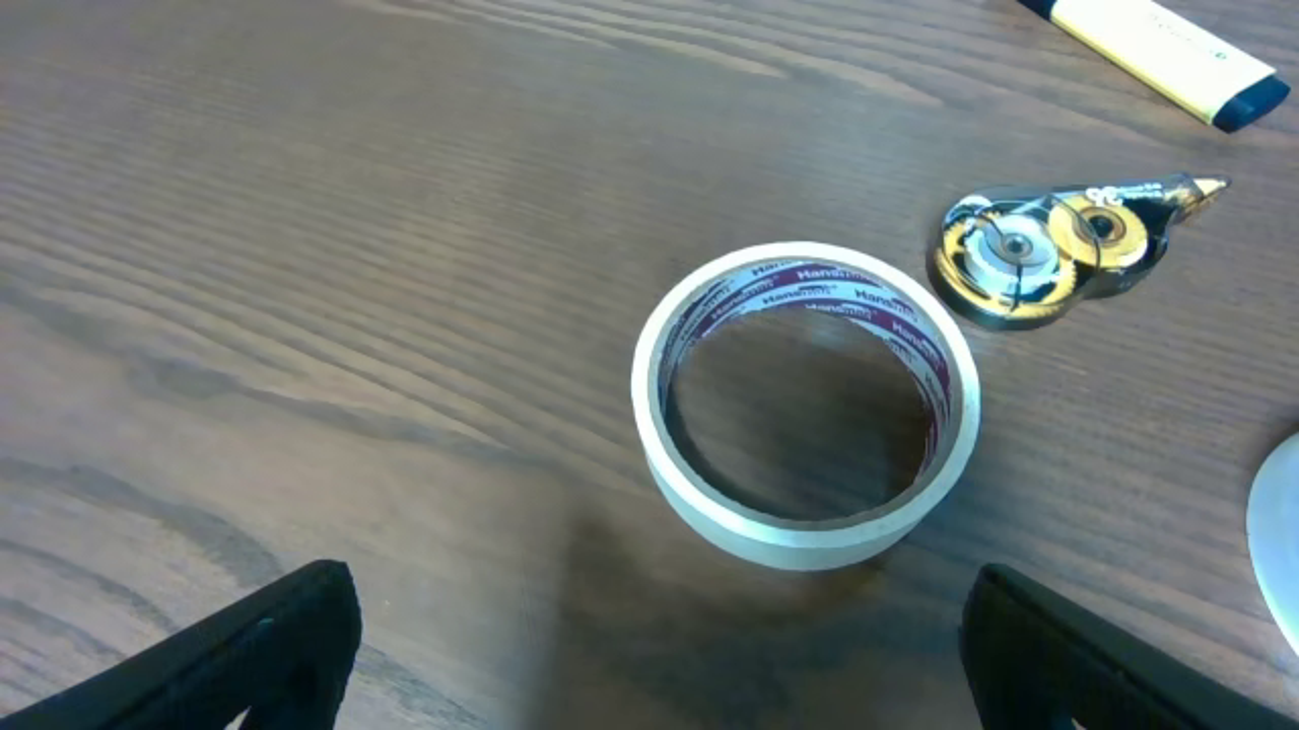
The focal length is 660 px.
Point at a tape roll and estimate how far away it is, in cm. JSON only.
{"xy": [768, 276], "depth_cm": 19.8}
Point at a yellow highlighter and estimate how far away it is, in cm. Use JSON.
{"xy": [1202, 71], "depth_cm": 23.1}
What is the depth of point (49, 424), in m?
0.217
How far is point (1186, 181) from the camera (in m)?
0.209
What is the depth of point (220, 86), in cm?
29.6
